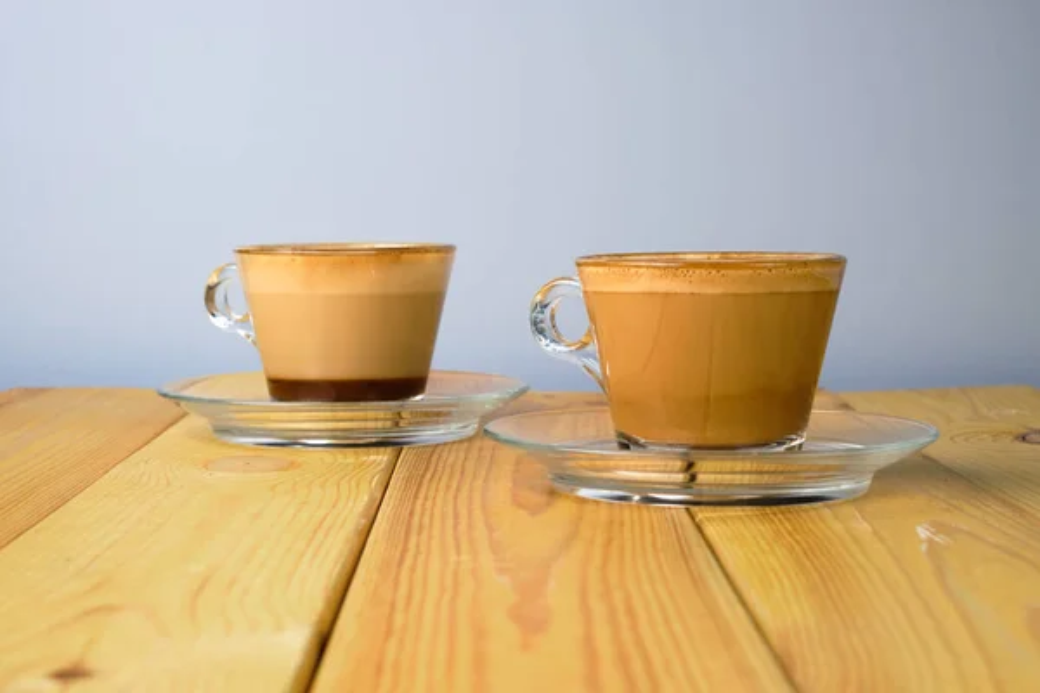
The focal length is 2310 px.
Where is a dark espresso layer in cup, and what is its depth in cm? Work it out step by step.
Pixel: (345, 388)
Edge pixels: (267, 390), (425, 388)
Apparent span = √((425 - 267)² + (390 - 388)²) = 158 px
True span ≈ 5.8 cm
Depth = focal length × true span / apparent span = 2310 × 5.8 / 158 = 84.8 cm
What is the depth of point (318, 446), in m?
0.821
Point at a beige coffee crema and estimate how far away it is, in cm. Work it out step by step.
Pixel: (709, 271)
Edge pixels: (581, 274), (841, 271)
Apparent span = √((841 - 581)² + (274 - 271)²) = 260 px
True span ≈ 7.9 cm
Depth = focal length × true span / apparent span = 2310 × 7.9 / 260 = 70.2 cm
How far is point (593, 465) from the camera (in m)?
0.709
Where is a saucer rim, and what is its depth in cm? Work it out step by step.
Pixel: (708, 453)
Edge pixels: (482, 428), (936, 439)
Apparent span = √((936 - 482)² + (439 - 428)²) = 454 px
True span ≈ 14.4 cm
Depth = focal length × true span / apparent span = 2310 × 14.4 / 454 = 73.3 cm
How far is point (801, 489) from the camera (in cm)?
70.0
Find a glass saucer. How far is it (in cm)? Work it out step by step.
Pixel: (713, 472)
Edge pixels: (484, 430), (928, 444)
Apparent span = √((928 - 484)² + (444 - 430)²) = 444 px
True span ≈ 13.6 cm
Depth = focal length × true span / apparent span = 2310 × 13.6 / 444 = 70.8 cm
